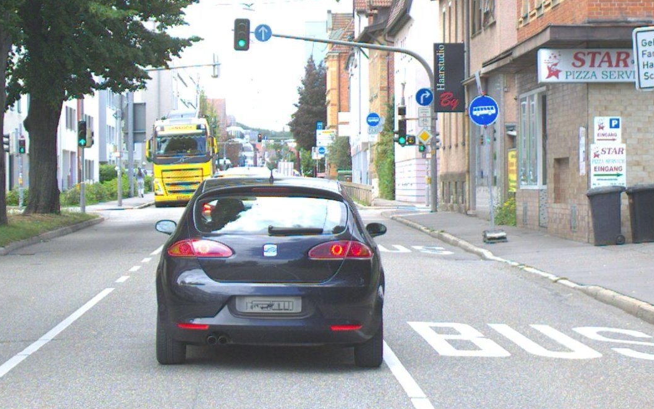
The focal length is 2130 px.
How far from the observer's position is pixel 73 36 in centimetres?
5596

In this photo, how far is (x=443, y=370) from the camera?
16.0 metres

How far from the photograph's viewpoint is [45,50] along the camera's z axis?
56.6 metres

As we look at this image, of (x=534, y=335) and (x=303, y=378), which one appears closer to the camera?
(x=303, y=378)

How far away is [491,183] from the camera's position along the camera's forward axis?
201 ft

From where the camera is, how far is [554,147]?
4652 cm

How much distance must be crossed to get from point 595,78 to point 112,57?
23.7 m

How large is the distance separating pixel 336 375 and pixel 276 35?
2130 inches

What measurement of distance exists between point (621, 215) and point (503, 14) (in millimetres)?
19992

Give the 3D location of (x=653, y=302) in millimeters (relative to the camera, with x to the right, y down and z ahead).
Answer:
(3570, 1070, 23373)

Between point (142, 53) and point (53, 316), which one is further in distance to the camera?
point (142, 53)

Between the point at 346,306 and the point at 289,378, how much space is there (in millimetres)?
669

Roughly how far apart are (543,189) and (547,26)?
3.75 metres

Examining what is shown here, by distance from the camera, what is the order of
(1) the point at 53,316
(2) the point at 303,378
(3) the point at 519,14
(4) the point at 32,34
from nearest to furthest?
1. (2) the point at 303,378
2. (1) the point at 53,316
3. (4) the point at 32,34
4. (3) the point at 519,14

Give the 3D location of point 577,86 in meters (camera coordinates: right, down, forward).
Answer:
(5.10, -2.38, 43.48)

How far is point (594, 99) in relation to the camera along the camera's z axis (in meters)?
40.8

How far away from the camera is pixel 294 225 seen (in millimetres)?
15860

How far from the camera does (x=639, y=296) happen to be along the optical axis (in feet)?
79.3

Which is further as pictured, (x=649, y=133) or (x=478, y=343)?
(x=649, y=133)

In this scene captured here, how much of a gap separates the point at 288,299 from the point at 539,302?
951 cm

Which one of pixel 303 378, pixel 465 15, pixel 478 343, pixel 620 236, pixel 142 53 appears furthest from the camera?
pixel 465 15

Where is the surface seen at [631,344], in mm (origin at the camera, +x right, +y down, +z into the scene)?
(2683, 1228, 18851)

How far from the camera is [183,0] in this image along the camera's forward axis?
202ft
